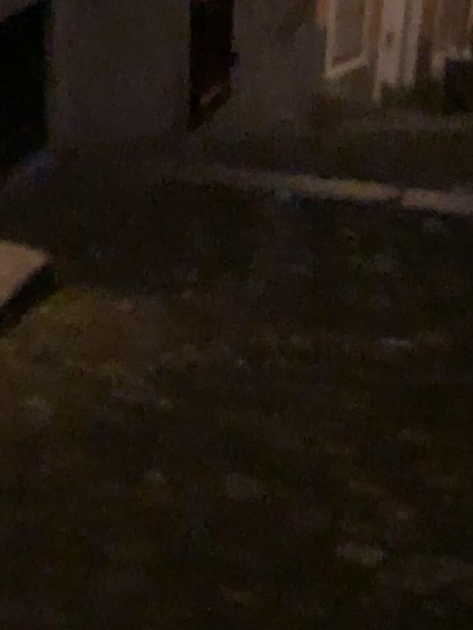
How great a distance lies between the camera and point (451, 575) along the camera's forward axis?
7.50 feet

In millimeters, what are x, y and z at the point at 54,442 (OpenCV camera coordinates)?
(-420, 293, 2669)

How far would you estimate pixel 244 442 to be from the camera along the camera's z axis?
109 inches

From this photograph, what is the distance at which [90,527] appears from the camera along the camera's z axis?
2.35 m

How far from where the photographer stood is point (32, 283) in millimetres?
3544

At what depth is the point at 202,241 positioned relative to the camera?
170 inches

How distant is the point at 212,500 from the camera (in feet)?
8.19

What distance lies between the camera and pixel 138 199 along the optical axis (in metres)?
4.83

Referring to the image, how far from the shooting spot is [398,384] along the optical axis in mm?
3177

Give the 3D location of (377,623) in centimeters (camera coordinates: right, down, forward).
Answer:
(26, 57, 212)

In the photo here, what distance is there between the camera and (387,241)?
4.54 m
